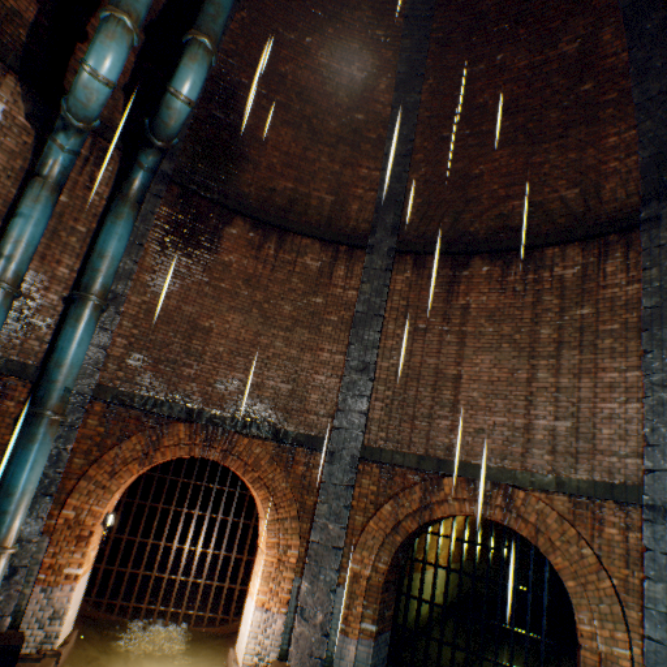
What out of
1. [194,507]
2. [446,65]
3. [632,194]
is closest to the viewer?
[632,194]

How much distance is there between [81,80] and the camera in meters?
6.41

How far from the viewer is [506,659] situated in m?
13.0

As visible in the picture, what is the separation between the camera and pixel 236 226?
1003 centimetres

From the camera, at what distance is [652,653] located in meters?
5.50

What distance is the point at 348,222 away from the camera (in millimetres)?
10732

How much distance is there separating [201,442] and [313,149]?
7.69 meters

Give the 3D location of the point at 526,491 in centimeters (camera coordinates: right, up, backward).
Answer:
(347, -287, -744)

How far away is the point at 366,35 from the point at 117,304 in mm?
8774

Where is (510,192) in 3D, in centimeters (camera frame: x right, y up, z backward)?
(404, 321, -1000)

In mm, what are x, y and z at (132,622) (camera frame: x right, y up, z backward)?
(-4814, -6905, -9313)

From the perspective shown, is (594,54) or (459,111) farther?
(459,111)

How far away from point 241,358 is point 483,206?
6669 mm

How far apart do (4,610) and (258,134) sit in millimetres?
10842

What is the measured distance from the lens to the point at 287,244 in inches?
407

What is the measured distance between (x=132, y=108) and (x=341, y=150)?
4.90 m

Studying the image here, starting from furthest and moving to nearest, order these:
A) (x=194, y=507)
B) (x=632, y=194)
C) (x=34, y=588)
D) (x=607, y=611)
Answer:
1. (x=194, y=507)
2. (x=632, y=194)
3. (x=34, y=588)
4. (x=607, y=611)

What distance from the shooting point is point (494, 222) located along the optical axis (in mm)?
9939

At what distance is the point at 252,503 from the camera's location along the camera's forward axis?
1543 cm

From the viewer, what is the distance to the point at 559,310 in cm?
845

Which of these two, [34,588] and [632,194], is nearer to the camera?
[34,588]

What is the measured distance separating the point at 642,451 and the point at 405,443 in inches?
155

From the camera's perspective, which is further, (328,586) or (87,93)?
(328,586)
